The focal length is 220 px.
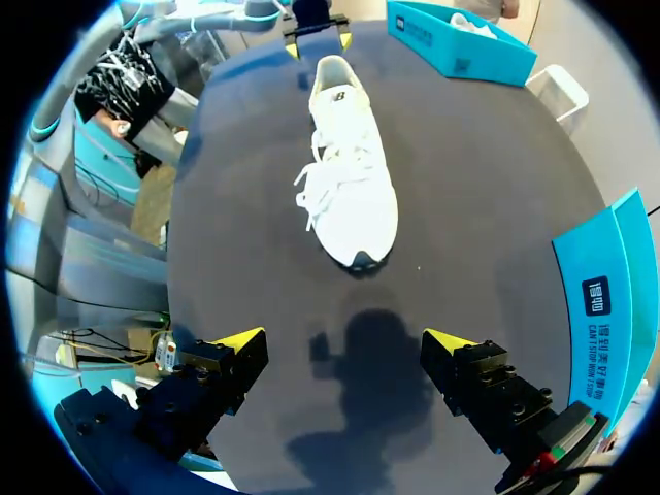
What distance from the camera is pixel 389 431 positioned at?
204mm

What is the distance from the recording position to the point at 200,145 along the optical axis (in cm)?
36.2

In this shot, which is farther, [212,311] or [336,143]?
[212,311]

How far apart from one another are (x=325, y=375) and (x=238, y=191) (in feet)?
0.98

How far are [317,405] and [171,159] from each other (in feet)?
4.54

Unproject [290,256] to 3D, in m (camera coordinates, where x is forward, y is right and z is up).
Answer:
(0.273, -0.070, -0.003)

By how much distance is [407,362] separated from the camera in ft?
0.74

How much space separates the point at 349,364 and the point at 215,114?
0.60 meters

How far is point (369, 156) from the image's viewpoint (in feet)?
0.74

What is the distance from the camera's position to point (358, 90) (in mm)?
255

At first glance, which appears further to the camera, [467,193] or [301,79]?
[301,79]

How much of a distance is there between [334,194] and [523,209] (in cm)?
28.8

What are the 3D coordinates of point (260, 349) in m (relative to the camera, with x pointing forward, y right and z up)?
(0.095, -0.042, -0.047)

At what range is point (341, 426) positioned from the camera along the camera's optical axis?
0.21 meters

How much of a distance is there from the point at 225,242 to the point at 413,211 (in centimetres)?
27.1

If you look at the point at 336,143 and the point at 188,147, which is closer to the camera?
the point at 336,143

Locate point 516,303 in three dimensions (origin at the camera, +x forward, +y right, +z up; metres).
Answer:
(0.220, 0.231, -0.067)

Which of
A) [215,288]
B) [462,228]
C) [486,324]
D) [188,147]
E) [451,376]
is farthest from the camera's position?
[188,147]

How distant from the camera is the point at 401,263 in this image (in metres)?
0.25

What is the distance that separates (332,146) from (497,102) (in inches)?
16.45

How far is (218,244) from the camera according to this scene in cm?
29.1

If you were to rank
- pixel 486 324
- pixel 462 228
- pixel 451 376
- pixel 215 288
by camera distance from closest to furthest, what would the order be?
pixel 451 376, pixel 486 324, pixel 462 228, pixel 215 288

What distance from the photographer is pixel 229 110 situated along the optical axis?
380 millimetres
